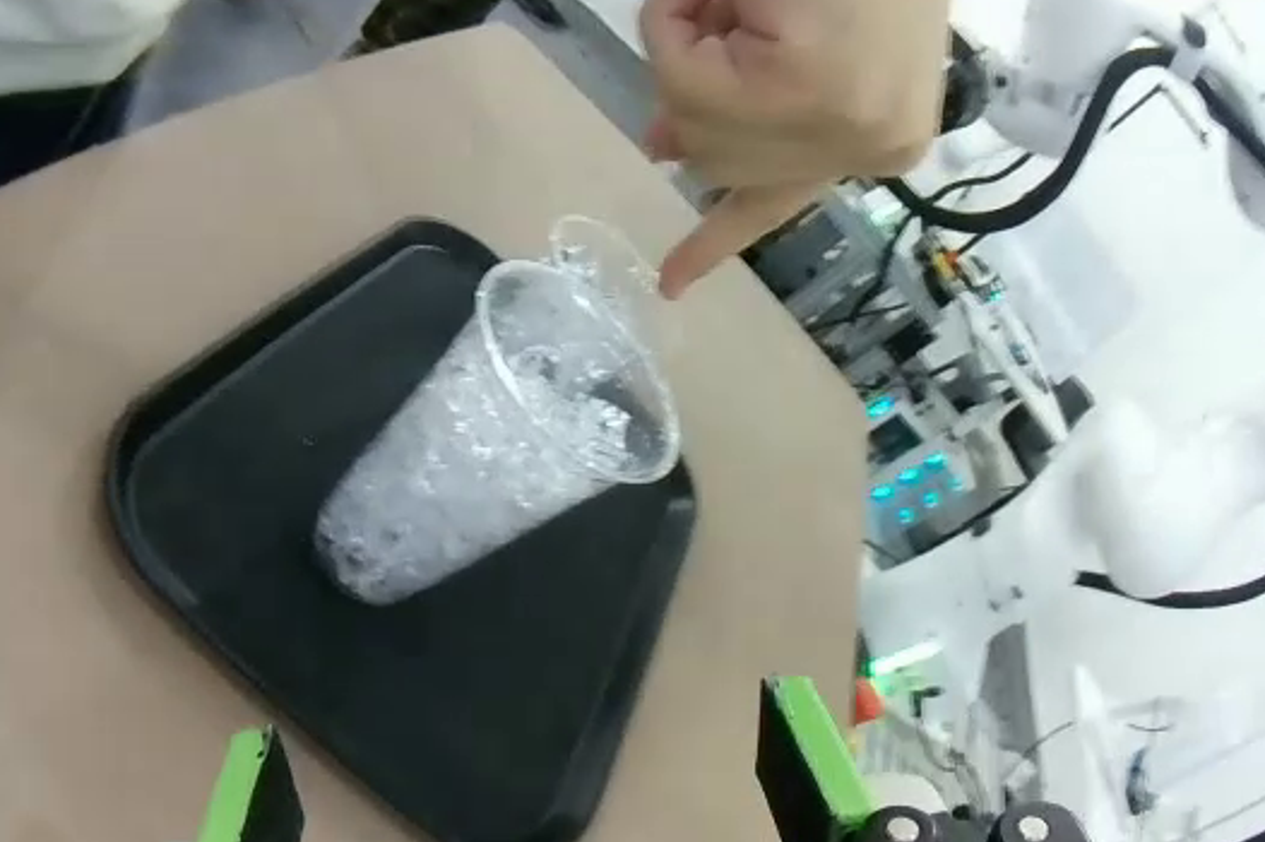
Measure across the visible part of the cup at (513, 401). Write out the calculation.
Real span: about 13.2 cm
Edge pixels: (340, 483), (643, 341)
Span in the image = sqrt((643 - 340)^2 + (483 - 341)^2) = 335 px
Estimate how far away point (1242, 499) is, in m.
0.59
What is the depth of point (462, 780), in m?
0.35
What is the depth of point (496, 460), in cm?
28.4
